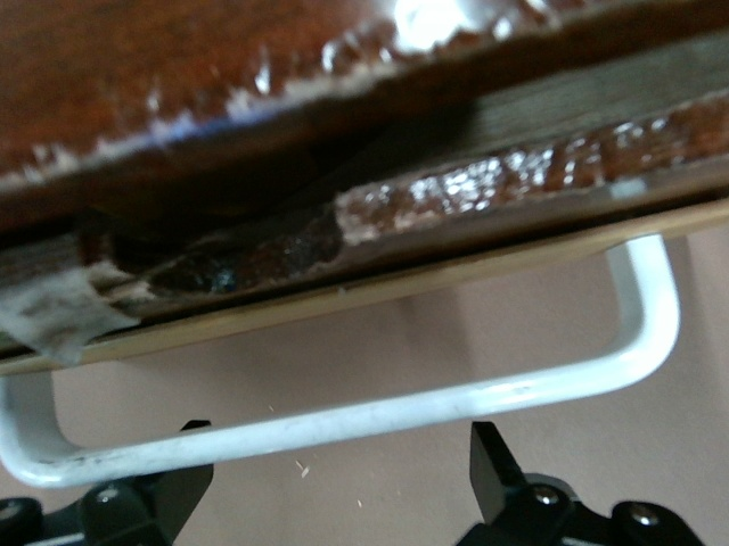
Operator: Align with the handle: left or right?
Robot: left
